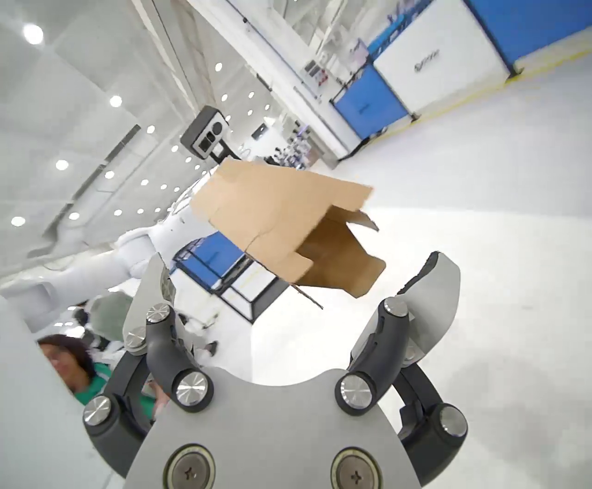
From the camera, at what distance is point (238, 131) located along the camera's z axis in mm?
5957

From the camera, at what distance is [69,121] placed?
3.319 meters

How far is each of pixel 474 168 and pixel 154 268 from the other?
211.2 cm

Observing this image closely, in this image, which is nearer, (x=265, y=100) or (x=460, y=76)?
(x=460, y=76)

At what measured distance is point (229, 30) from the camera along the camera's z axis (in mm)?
3070

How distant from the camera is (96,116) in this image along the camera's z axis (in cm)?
363.6

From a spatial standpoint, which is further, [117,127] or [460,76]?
[117,127]

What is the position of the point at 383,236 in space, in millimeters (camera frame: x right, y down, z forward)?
(279, -15, 559)

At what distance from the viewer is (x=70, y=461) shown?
0.284m

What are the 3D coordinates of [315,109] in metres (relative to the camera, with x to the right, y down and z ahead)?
(0.717, -2.399, 3.875)

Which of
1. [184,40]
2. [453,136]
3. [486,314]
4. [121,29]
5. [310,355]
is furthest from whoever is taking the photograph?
[184,40]

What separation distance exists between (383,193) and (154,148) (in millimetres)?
5290

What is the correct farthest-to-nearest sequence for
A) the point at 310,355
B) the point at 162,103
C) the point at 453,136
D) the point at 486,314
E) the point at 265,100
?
the point at 265,100
the point at 162,103
the point at 453,136
the point at 310,355
the point at 486,314

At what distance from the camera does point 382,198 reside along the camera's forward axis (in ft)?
7.634

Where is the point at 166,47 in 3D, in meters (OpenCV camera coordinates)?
(-1.750, -3.207, 3.456)

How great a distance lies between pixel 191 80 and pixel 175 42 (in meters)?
0.863

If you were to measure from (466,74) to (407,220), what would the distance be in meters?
2.890

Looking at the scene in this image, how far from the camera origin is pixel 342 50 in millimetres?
4360

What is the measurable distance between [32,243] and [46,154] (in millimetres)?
2027

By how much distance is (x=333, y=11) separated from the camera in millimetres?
4021

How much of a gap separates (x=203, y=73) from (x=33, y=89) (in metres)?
2.953

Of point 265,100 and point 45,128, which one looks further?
point 265,100

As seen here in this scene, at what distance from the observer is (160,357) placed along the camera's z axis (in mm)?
71
